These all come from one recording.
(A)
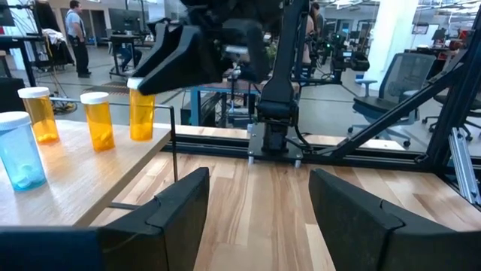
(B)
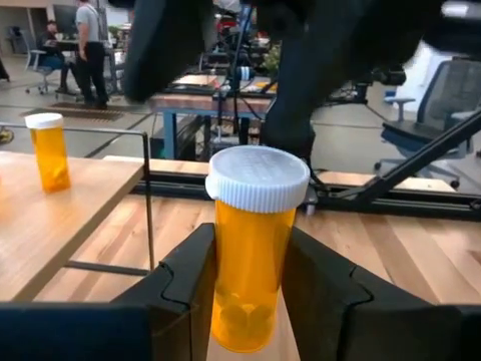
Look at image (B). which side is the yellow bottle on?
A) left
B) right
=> A
